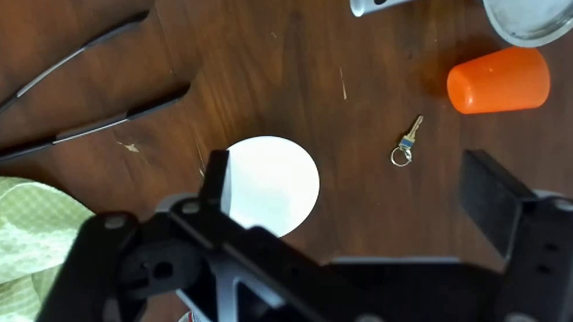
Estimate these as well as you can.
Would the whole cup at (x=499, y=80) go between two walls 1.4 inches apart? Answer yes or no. no
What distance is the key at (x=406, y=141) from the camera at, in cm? approx. 53.5 centimeters
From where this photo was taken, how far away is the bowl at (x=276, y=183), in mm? approx. 509 millimeters
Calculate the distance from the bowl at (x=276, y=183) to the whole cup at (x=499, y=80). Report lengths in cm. approx. 27.6 centimeters
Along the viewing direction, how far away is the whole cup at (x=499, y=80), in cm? approx. 46.6 centimeters
